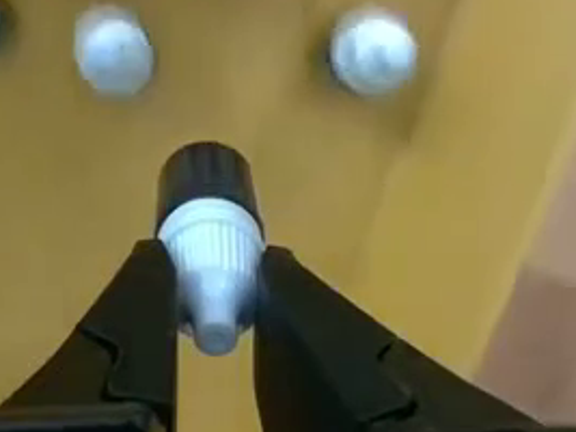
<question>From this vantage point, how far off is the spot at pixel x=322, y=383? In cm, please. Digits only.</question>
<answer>7.1</answer>
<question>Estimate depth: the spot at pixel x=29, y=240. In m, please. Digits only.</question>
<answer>0.207</answer>
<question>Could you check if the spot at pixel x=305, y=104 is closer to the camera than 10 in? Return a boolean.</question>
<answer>True</answer>
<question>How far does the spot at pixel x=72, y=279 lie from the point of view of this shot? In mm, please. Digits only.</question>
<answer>213</answer>
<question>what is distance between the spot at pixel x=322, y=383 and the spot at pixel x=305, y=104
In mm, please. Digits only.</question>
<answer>140</answer>
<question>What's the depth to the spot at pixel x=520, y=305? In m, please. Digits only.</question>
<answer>0.236</answer>
